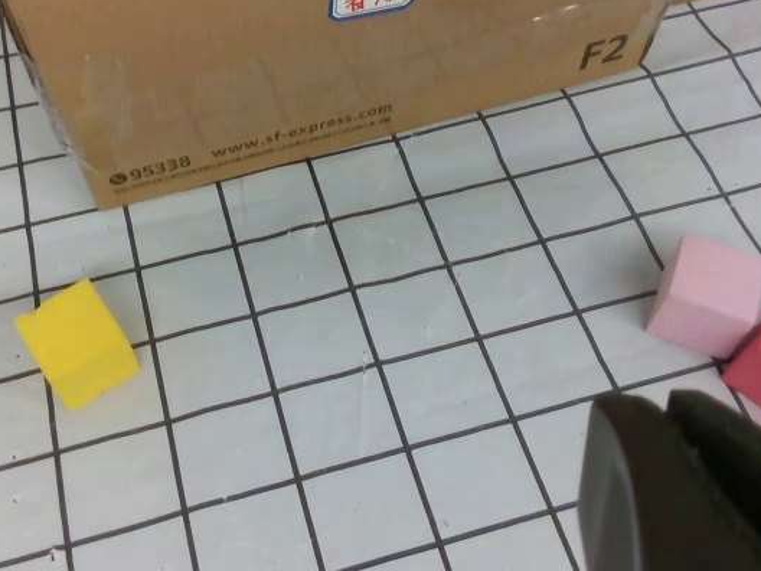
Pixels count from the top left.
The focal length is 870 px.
- Does nudging the pink cube at (709, 296) on its left side, as the camera sees it, move it closer or farther, relative to the yellow cube at (75, 339)?
- Farther.
- Imagine arms parked at each side of the frame. Which arm, right or left, would need to stretch less to reach the yellow cube at (75, 339)?
- Left.
